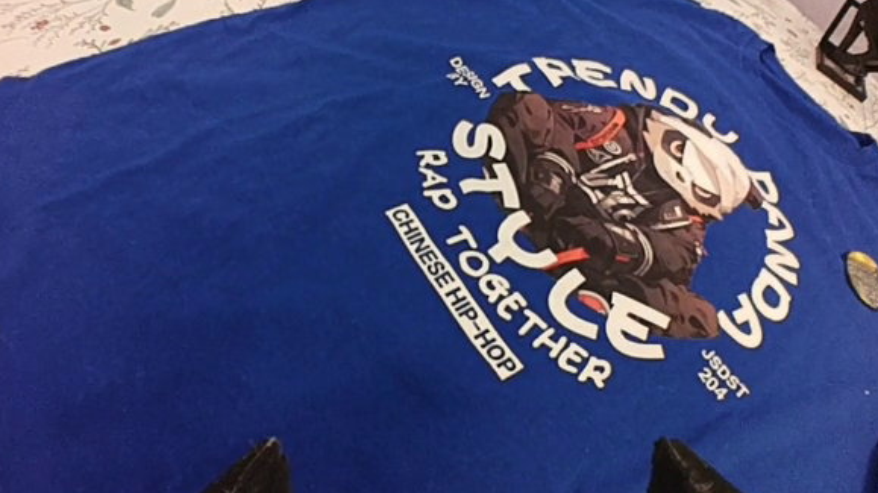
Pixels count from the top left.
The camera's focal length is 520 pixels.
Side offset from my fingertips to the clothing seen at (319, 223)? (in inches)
left: 2.7

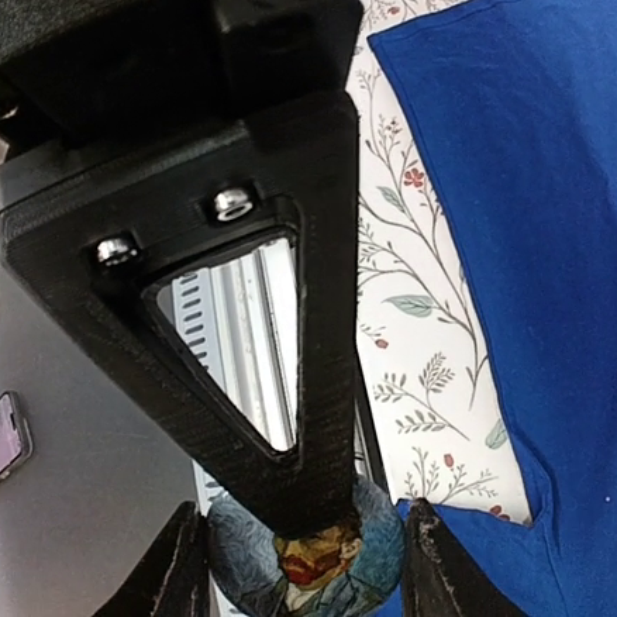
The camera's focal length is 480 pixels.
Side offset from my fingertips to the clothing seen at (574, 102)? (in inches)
right: 7.9

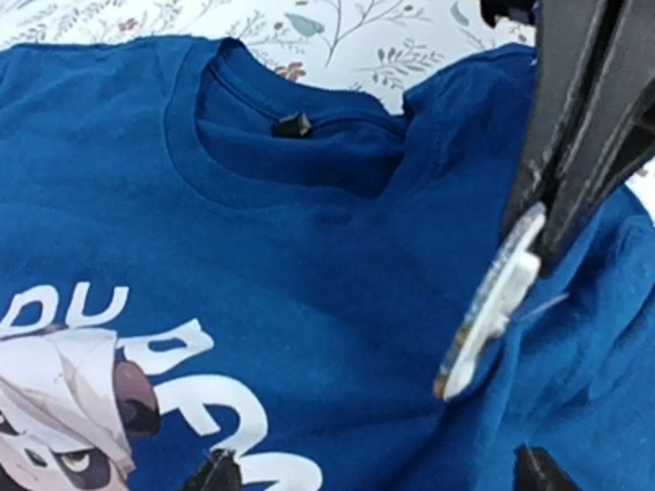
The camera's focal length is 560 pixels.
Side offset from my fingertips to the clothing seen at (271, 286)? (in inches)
left: 1.6

